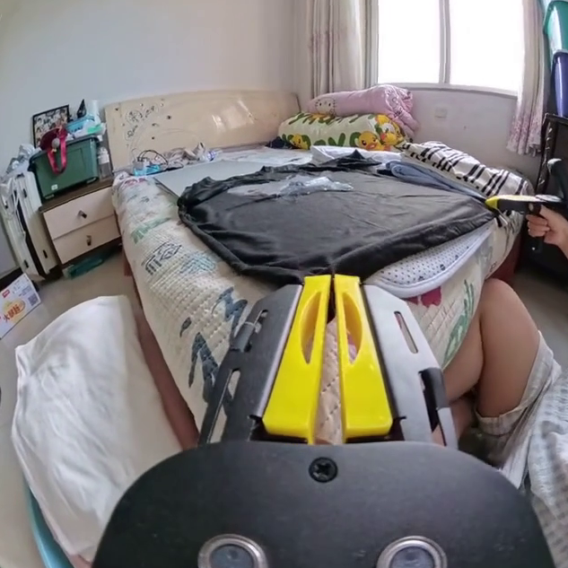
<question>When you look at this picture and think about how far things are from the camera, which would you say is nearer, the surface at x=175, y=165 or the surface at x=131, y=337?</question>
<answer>The surface at x=131, y=337</answer>
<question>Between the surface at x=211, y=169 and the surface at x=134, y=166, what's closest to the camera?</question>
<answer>The surface at x=211, y=169</answer>
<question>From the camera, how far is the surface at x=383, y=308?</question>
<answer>0.09 m</answer>
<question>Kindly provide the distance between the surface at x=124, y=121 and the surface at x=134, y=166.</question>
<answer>0.63 m</answer>
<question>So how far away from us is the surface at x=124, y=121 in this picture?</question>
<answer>1.82 m</answer>
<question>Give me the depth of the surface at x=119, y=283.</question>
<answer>1.47 m</answer>
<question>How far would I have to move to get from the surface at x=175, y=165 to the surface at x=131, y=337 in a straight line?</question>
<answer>1.83 m</answer>
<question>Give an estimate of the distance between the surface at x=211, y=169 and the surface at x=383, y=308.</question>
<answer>1.46 m</answer>
